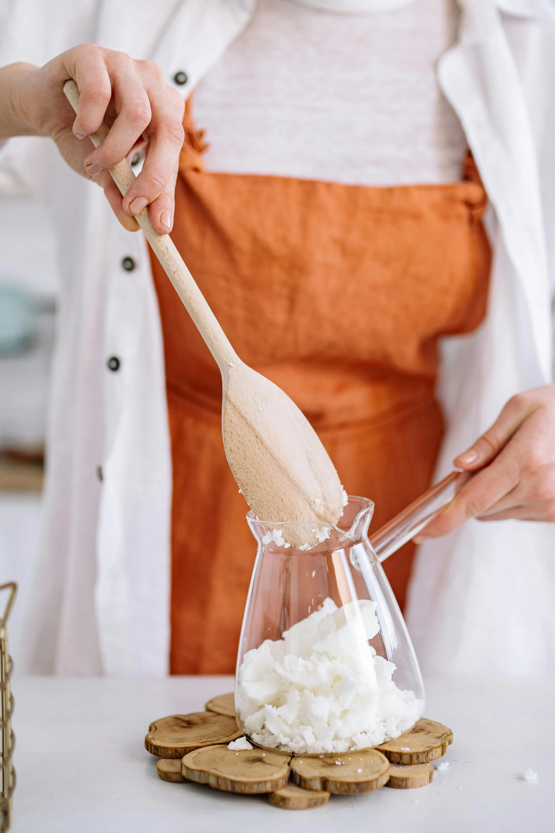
how long is the wooden spoon handle actually, not in the image
Give it in m. Just the number. -> 0.184
How long is the wooden spoon physically? Give it in m. Just the number. -> 0.286
The wood slice located at (237, 769) length? Give it in m. Just the number. -> 0.055
camera to the wooden spoon distance pls
Give it in m. Just the number. -> 0.660
the glass pitcher, width
Give it in m. Just the number. -> 0.091
